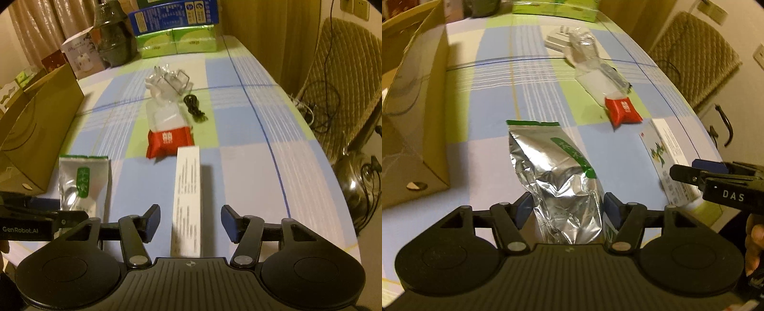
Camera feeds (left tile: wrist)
Can you tell me whether the red packet at (169, 142) or the white carton at (187, 201) is closer to the camera? the white carton
I need the actual distance from the red packet at (169, 142) to the bench at (250, 168), not the on-screen one. Report lengths in centimeters. Don't use digits. twelve centimetres
distance camera the surface at (252, 254)
Report lengths in centimeters. Don't use digits. six centimetres
Say the depth of the bench at (250, 168). Report lengths in centimeters. Don't use digits. twenty-three centimetres
Distance of the white carton at (187, 201) relative to the surface at (124, 238), in centimeters? Don't use digits. six centimetres
How far is the surface at (155, 256) away from the surface at (252, 254), in centimeters? Don't use digits. fifteen centimetres
